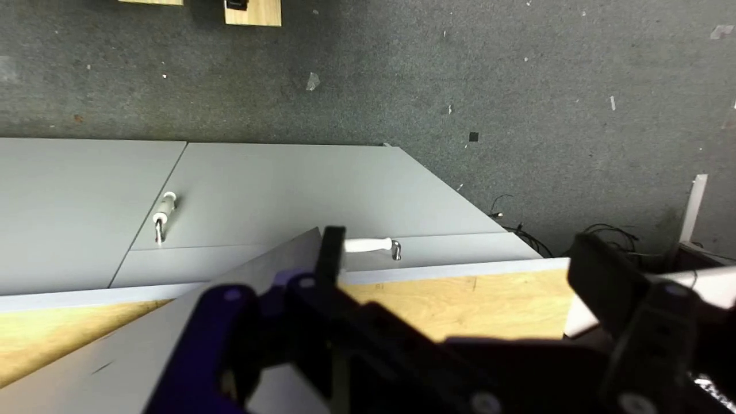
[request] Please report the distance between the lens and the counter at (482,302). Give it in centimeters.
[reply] 54.5 cm
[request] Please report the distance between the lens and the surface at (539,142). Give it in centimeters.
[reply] 146.5 cm
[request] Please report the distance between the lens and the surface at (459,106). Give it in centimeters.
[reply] 134.7 cm
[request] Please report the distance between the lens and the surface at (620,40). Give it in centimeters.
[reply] 139.5 cm
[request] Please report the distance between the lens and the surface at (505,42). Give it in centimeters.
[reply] 130.7 cm
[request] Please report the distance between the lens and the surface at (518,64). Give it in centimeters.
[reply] 134.3 cm
